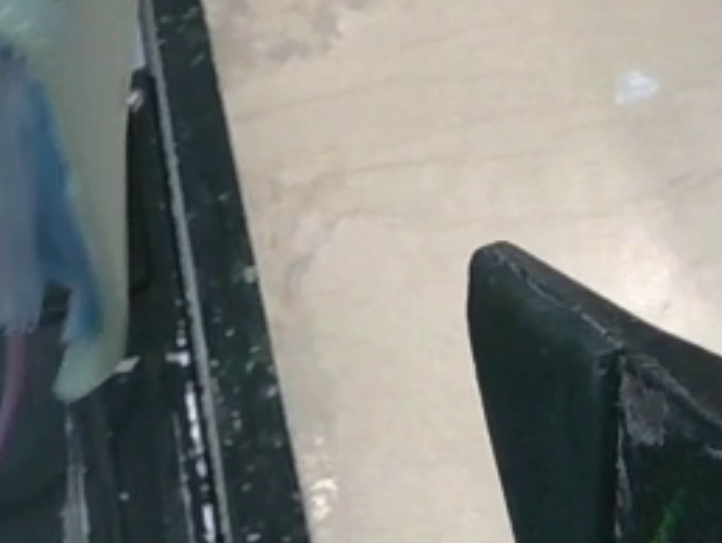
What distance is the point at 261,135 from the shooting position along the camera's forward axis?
53.5 centimetres

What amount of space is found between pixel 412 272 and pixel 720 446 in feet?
1.28

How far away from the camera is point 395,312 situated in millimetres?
472

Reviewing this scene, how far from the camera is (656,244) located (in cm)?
44.6

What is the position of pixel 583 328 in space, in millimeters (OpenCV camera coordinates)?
(21, 5, 114)

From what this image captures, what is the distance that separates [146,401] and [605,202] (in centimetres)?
21.4

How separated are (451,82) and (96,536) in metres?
0.26

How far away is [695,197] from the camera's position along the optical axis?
0.45 metres

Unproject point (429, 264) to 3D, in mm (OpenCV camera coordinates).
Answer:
(28, -4, 476)

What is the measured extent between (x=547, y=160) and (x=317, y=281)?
0.363 feet

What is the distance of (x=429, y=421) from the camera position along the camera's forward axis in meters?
0.45

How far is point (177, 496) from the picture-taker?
1.546 feet

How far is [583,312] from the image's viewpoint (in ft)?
0.39

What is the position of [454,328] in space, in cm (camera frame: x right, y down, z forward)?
(3.6, 2.2, 46.1)

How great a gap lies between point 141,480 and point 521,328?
0.38 meters

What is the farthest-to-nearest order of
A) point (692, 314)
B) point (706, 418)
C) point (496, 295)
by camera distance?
point (692, 314) → point (496, 295) → point (706, 418)

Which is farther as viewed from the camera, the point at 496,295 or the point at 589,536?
the point at 496,295

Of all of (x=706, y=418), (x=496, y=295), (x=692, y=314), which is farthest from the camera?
(x=692, y=314)

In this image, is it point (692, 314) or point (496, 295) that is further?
point (692, 314)

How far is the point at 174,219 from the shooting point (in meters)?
0.53

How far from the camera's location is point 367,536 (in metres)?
0.44
